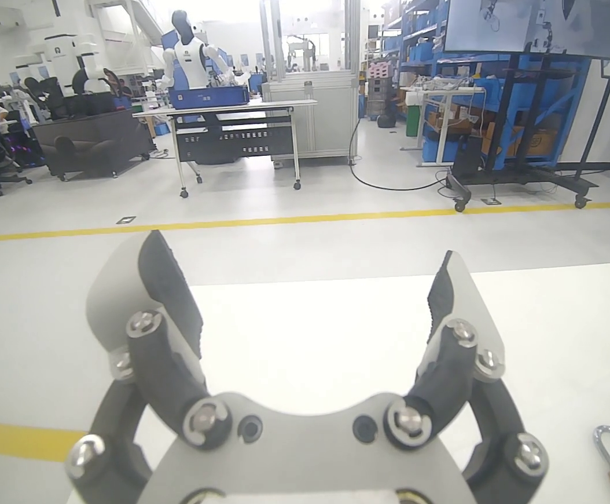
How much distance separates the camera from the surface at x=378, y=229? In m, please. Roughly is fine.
2.0m.

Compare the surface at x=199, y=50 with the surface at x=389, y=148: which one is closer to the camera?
The surface at x=199, y=50.

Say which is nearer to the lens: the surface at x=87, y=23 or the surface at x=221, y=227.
The surface at x=221, y=227.

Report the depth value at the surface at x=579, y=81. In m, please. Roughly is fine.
2.1m.

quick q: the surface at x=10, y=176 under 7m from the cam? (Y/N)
Y.

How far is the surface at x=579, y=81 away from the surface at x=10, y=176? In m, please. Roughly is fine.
6.5m.

